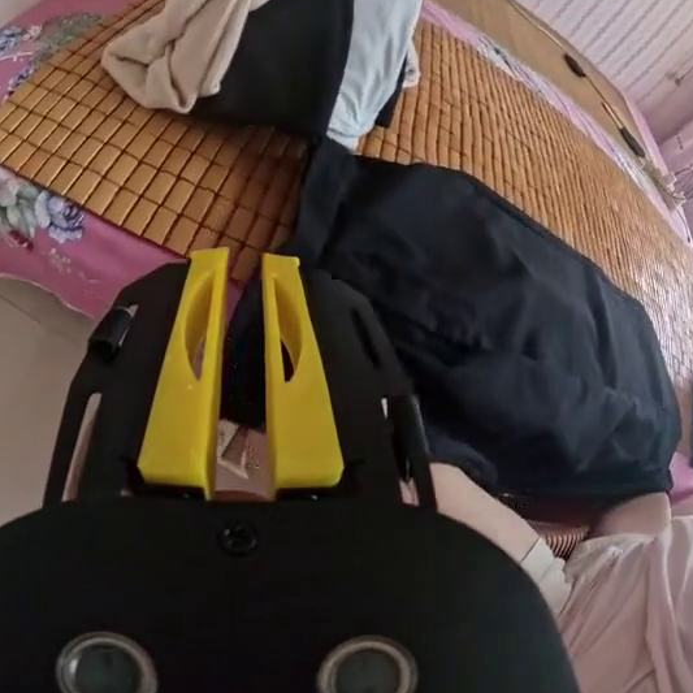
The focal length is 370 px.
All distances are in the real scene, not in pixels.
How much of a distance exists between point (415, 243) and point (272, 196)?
19.0 cm

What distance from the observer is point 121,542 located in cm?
4.8

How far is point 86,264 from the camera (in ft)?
1.070

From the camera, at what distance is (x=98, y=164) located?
1.008 ft

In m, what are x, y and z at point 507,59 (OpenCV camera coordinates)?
(0.570, -0.829, 0.872)

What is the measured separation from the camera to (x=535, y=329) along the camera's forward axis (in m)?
0.508

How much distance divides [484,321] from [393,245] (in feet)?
0.503

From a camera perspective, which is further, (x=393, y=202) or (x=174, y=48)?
(x=393, y=202)

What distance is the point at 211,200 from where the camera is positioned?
36.6 centimetres

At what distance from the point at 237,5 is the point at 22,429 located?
957 millimetres

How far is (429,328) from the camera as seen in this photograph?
0.431 metres

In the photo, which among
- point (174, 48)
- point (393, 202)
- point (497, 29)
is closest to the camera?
point (174, 48)

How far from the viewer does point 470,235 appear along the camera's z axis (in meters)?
0.495

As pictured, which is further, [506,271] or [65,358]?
[65,358]

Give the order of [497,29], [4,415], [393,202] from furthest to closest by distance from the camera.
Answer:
1. [497,29]
2. [4,415]
3. [393,202]

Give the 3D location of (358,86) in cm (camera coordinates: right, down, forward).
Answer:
(2.9, -30.5, 36.8)

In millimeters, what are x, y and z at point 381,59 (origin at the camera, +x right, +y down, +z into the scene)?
(62, -337, 356)

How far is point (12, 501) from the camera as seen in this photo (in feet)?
1.993

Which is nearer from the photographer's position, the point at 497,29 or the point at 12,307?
the point at 12,307

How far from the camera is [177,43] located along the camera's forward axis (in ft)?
0.901

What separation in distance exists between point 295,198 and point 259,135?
10.4 cm

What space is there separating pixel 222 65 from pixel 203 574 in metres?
0.405

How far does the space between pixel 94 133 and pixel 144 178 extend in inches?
3.85
